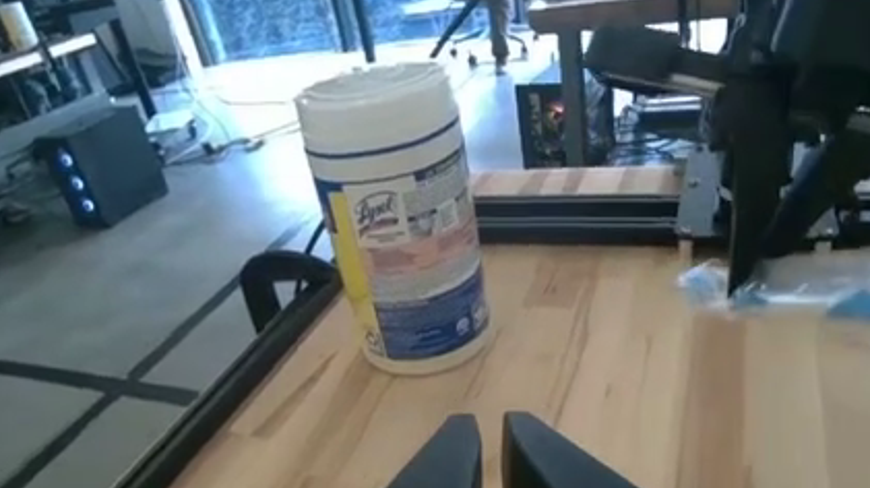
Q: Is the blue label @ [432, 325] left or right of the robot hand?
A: left
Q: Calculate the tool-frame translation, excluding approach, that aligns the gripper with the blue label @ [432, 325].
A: left 1.2 cm and down 11.8 cm
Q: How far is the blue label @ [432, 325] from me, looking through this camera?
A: about 48.5 cm
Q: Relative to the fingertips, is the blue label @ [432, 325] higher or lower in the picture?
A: higher
